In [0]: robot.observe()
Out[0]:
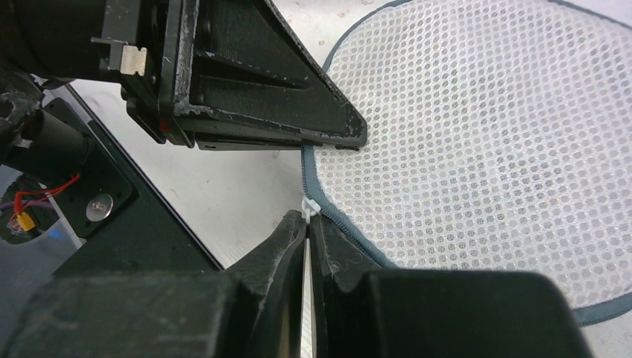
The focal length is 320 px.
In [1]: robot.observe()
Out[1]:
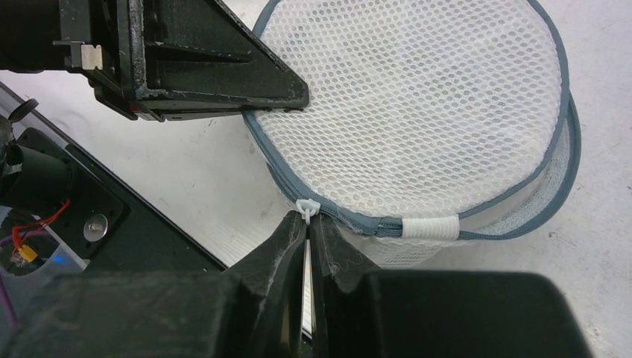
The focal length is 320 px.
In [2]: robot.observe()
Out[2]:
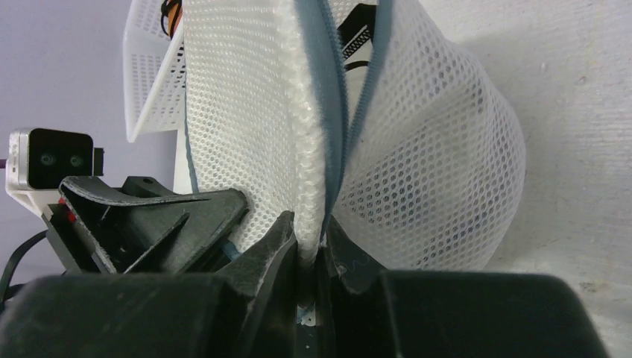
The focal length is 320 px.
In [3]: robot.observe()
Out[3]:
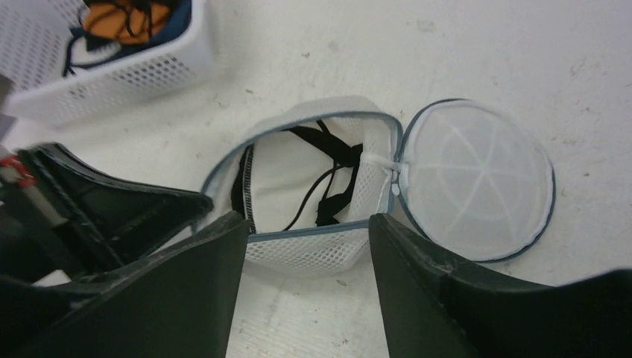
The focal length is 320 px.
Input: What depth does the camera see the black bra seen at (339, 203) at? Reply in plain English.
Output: The camera is 29.7 cm from the black bra seen at (339, 203).
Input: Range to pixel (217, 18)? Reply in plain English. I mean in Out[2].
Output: I'd estimate 15.1 cm.
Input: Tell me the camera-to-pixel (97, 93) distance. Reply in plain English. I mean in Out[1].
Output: It's roughly 13.7 cm from the lens.
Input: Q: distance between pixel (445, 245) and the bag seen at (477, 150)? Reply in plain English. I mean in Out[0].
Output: 4.5 cm or so.
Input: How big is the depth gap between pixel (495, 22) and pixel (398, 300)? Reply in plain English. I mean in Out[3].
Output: Approximately 29.6 cm.
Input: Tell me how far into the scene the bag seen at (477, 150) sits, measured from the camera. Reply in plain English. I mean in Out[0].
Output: The depth is 14.3 cm.
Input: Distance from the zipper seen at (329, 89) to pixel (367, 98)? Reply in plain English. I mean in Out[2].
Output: Best guess: 2.7 cm.
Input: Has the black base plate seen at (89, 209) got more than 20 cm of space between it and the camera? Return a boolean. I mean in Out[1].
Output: true
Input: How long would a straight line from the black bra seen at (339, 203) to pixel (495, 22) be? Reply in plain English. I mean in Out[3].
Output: Estimated: 31.0 cm.
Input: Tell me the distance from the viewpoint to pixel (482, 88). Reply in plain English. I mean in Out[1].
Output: 16.1 cm or so.
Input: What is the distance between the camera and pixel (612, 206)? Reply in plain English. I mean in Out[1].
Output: Around 25.1 cm.
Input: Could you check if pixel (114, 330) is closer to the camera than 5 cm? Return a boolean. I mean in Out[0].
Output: true
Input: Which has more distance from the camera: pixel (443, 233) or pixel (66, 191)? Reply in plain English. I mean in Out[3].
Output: Pixel (443, 233) is further.
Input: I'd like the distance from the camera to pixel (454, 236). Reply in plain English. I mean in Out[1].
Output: It's roughly 14.1 cm from the lens.
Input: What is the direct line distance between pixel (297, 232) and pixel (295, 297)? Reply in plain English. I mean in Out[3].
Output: 12.7 cm
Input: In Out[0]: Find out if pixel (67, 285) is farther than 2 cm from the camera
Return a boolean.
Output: true
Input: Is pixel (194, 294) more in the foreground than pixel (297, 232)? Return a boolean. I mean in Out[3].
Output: true
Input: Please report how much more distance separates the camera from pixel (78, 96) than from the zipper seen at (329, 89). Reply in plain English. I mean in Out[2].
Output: Approximately 49.3 cm.
